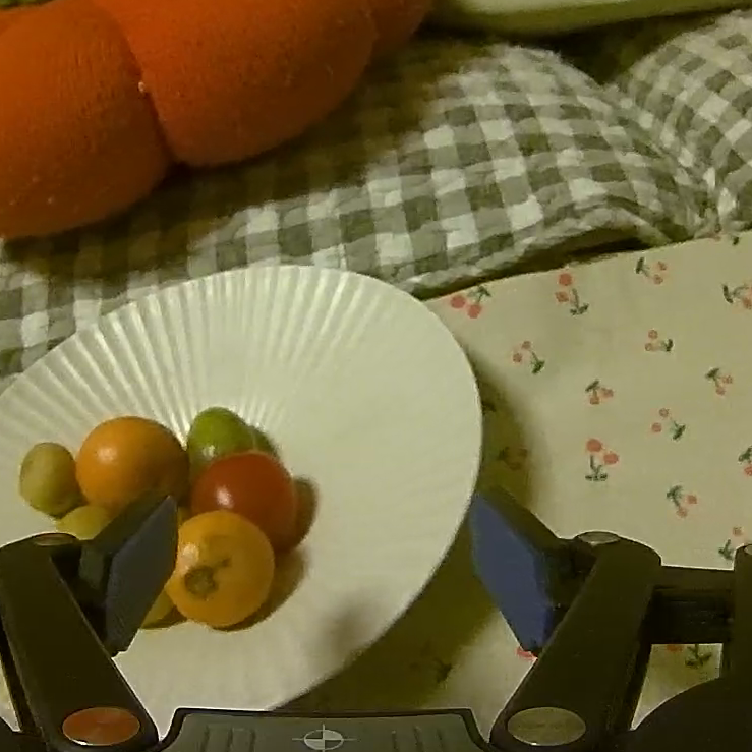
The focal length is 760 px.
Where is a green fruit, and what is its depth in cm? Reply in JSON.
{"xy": [220, 434], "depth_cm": 27.8}
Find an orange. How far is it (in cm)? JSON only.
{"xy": [220, 585], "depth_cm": 21.1}
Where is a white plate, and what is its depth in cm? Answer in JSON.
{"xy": [355, 383], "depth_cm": 28.5}
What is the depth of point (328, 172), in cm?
36.9
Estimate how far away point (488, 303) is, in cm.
30.9
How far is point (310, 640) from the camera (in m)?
0.197
